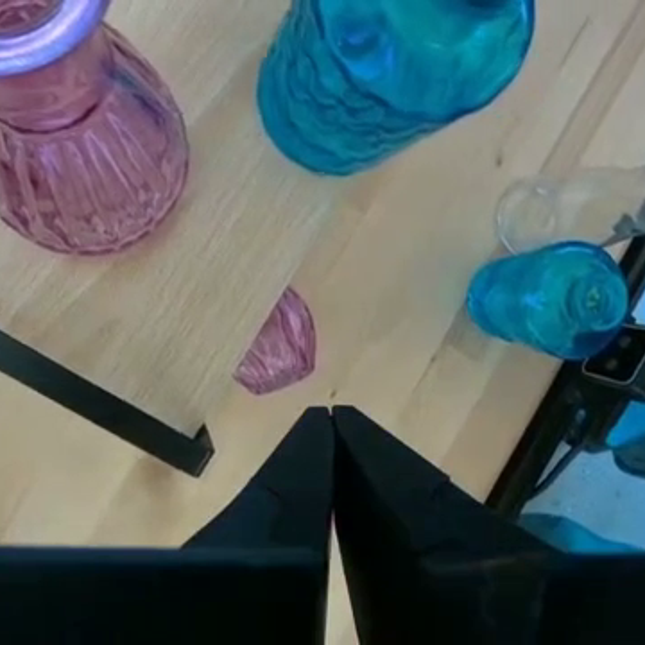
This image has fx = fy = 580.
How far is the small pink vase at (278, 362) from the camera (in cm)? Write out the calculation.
Actual span ≈ 5.7 cm
Opposite edges: (260, 393), (310, 310)
Apparent span = √((310 − 260)² + (393 − 310)²) = 97 px
Distance from the camera = focal length × actual span ÷ apparent span = 580 × 5.7 ÷ 97 = 34.1 cm
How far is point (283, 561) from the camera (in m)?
0.034
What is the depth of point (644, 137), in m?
0.429
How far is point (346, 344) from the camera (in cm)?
39.1
